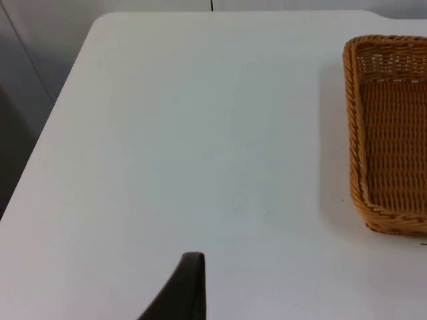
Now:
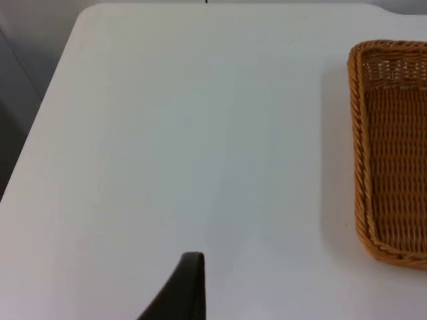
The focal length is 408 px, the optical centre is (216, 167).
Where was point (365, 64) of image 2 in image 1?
[359, 57]
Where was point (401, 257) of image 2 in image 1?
[394, 217]
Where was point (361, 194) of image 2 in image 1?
[355, 165]
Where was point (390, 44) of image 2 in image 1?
[382, 38]
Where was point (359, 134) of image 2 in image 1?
[354, 114]
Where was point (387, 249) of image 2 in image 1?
[380, 211]
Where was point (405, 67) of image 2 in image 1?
[397, 60]
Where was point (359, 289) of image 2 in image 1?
[356, 256]
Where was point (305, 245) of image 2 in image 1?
[304, 218]
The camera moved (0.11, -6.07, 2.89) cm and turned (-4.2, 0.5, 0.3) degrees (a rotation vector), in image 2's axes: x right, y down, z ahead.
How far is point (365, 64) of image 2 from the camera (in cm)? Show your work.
Match in image 1: (359, 57)
Lens distortion: small
With the camera's turn undone = (359, 57) rotated by (4.2, -0.5, -0.3) degrees = (358, 24)
Disparity in y = 24 - 64 = -40 px
Pixels from centre = 24 - 167 = -143 px
Depth = (focal length × move down - pixels from centre × move ahead) / disparity = (408 × (-6.07) - (-143) × 2.89) / (-40) = (-2476.56 - (-413.27)) / (-40) = -2063.29 / (-40) = 51.6 cm
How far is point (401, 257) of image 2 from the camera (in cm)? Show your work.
Match in image 1: (394, 217)
Lens distortion: small
With the camera's turn undone = (394, 217) rotated by (4.2, -0.5, -0.3) degrees = (389, 186)
Disparity in y = 186 - 257 = -71 px
Pixels from centre = 186 - 167 = 19 px
Depth = (focal length × move down - pixels from centre × move ahead) / disparity = (408 × (-6.07) - 19 × 2.89) / (-71) = (-2476.56 - 54.91) / (-71) = -2531.47 / (-71) = 35.7 cm
